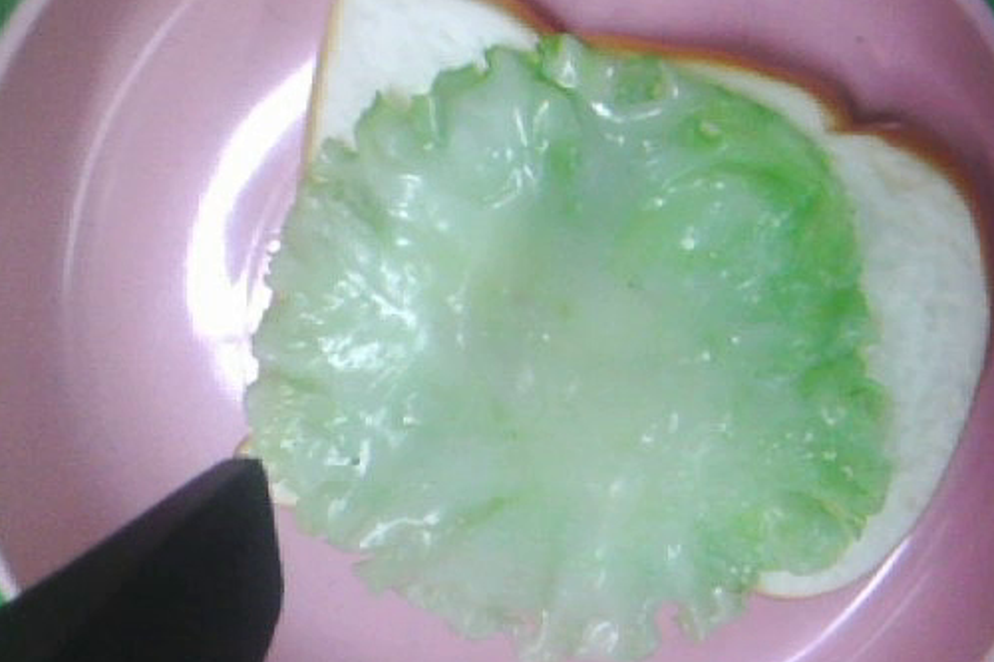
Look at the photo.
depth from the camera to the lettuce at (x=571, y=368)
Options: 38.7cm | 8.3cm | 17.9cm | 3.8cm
17.9cm
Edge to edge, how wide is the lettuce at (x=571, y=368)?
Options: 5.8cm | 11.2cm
11.2cm
